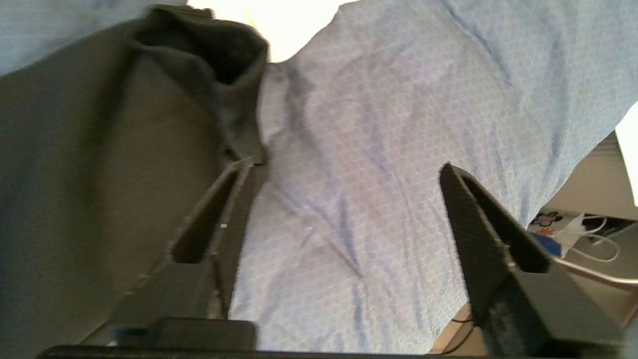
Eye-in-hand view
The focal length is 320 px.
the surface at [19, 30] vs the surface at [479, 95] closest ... the surface at [19, 30]
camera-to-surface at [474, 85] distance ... 0.31 metres
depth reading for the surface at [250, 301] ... 0.25 metres
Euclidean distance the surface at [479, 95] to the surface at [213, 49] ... 0.25 metres
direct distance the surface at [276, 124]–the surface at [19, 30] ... 0.18 metres
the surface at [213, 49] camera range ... 0.20 metres
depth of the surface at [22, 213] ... 0.19 metres
